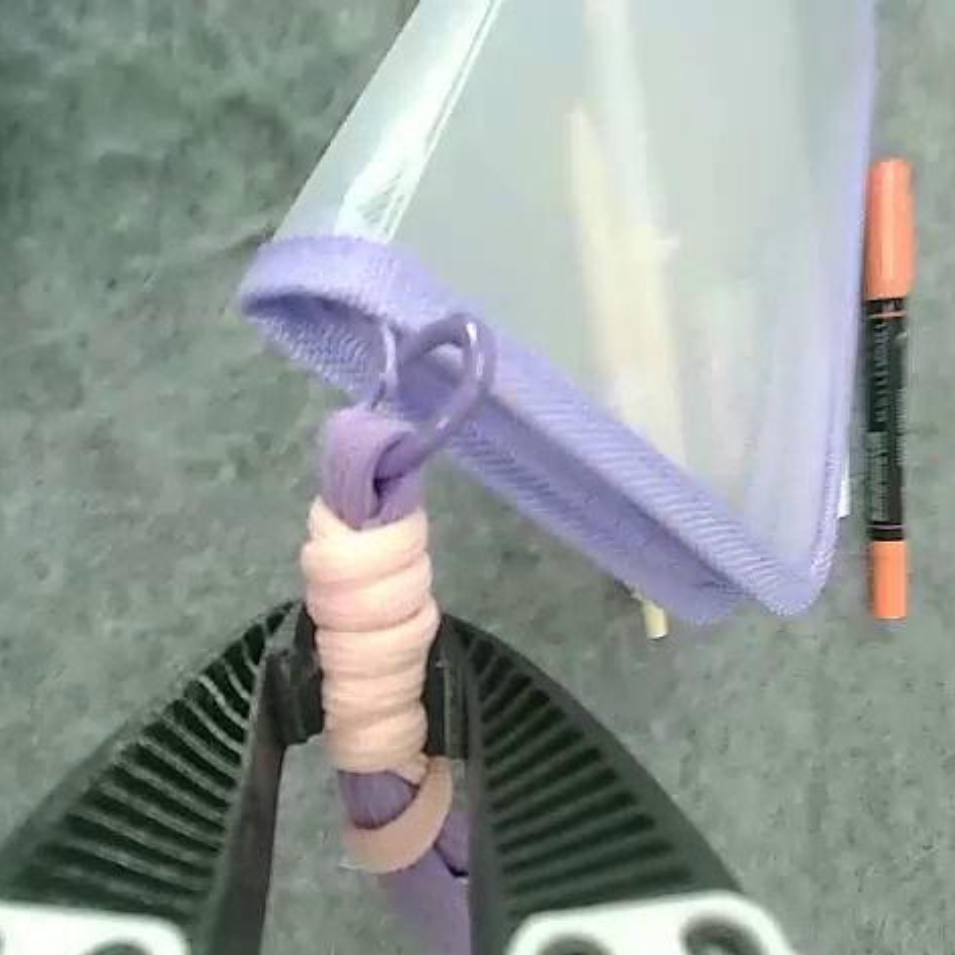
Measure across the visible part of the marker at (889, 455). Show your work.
Physical size ≈ 14.2 cm
Opposite edges: (889, 161), (889, 617)
Size in the image = 617 - 161 = 456 px
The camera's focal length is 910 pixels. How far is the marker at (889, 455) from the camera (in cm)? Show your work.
Depth = focal length · physical size / size in the image = 910 · 14.2 / 456 = 28.3 cm
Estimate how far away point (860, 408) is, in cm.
29.2
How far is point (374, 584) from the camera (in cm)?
11.0
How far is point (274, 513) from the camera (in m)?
0.226
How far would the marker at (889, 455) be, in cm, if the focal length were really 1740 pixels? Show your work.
Depth = focal length · physical size / size in the image = 1740 · 14.2 / 456 = 54.2 cm
